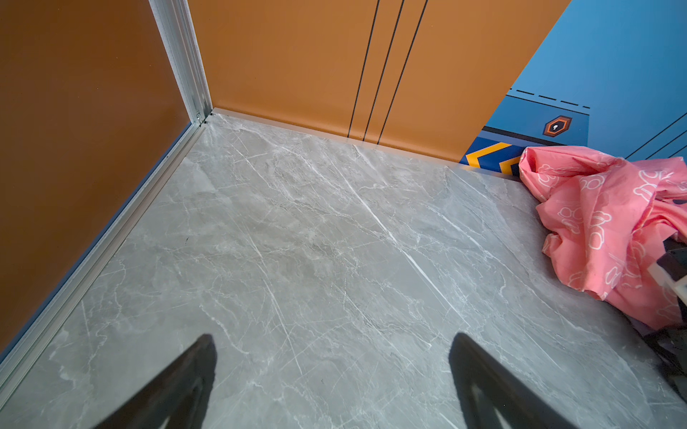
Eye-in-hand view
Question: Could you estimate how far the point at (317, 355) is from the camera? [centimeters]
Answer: 29.2

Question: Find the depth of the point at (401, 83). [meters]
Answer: 0.469

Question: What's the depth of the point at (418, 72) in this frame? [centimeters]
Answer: 45.3

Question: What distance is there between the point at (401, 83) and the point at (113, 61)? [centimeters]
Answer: 46.6

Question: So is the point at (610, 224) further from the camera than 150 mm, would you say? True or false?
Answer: True.

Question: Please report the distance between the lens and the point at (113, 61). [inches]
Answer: 13.7

